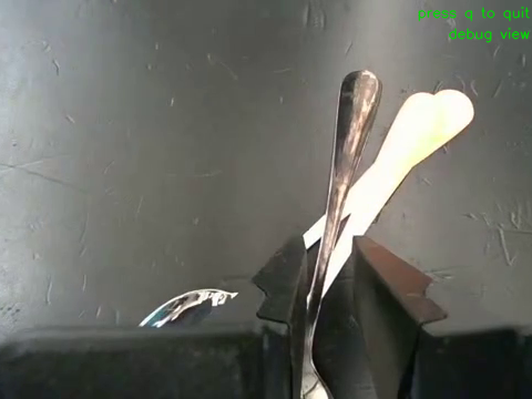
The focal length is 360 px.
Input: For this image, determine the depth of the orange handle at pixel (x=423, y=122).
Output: 0.154 metres
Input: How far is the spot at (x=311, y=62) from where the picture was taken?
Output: 0.170 metres
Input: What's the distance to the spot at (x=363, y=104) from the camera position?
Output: 0.161 metres
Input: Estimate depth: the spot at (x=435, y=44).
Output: 0.162 metres
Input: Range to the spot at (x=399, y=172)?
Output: 0.151 metres
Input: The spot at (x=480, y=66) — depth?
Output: 0.157 metres
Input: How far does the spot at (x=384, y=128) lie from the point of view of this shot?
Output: 0.157 metres
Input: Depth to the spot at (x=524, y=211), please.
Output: 0.141 metres
